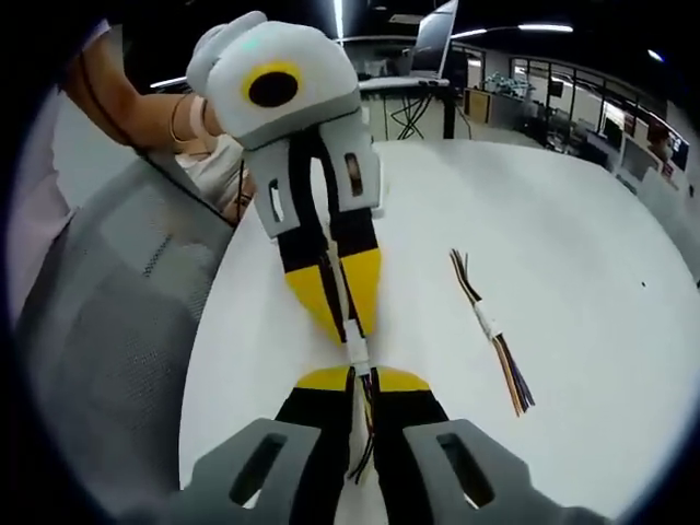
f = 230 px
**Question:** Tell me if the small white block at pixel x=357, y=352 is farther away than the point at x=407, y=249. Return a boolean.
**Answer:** false

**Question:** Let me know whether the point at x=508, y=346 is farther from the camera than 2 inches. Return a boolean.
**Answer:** true

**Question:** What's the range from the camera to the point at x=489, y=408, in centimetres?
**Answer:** approximately 11.5 centimetres

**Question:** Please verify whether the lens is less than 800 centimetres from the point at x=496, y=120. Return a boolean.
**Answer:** true

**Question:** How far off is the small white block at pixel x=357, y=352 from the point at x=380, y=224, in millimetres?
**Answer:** approximately 166 millimetres

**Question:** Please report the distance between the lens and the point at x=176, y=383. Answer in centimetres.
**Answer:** approximately 14.7 centimetres

